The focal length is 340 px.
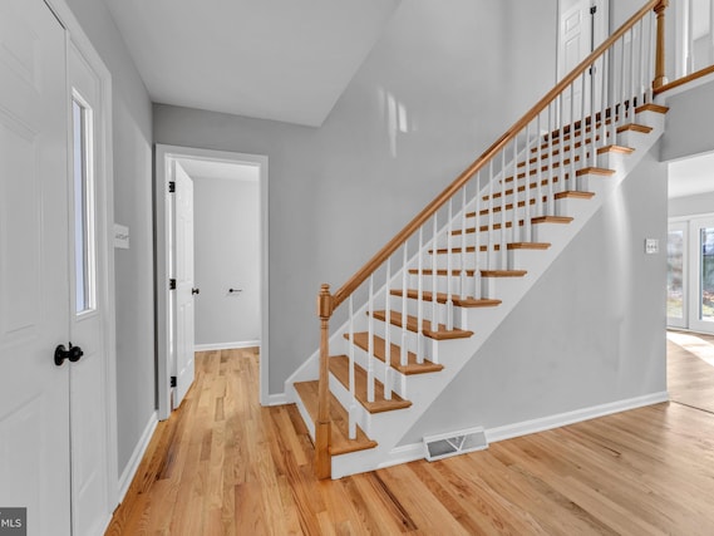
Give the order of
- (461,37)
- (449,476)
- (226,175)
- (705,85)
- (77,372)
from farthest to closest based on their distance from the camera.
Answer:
(226,175)
(461,37)
(705,85)
(449,476)
(77,372)

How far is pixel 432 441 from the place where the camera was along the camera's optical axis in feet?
7.32

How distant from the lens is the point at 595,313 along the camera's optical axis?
9.34 feet

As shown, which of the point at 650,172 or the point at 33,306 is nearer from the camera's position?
the point at 33,306

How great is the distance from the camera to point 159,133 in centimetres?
257

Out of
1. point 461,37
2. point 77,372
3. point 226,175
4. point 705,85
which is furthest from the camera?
point 226,175

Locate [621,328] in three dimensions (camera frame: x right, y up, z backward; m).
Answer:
(2.20, -0.50, -2.97)

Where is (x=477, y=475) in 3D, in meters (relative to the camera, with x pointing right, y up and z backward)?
(0.70, -1.21, -2.04)

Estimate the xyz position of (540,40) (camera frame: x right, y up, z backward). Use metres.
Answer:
(2.07, 2.58, -4.01)

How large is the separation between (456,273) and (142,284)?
2253mm

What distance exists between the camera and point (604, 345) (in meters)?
2.90

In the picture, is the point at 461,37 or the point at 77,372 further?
the point at 461,37

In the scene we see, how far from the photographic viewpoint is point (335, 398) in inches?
102

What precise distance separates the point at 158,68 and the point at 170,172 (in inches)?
32.0

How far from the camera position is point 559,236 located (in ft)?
8.51

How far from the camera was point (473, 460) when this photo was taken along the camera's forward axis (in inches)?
86.4

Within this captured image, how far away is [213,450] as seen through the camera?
2200 millimetres

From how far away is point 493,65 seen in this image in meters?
3.75

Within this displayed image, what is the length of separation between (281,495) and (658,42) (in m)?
4.50

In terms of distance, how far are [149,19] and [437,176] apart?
2.60 meters

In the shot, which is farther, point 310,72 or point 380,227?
point 380,227

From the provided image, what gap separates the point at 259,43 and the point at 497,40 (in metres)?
3.03

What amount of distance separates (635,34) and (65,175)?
523 cm
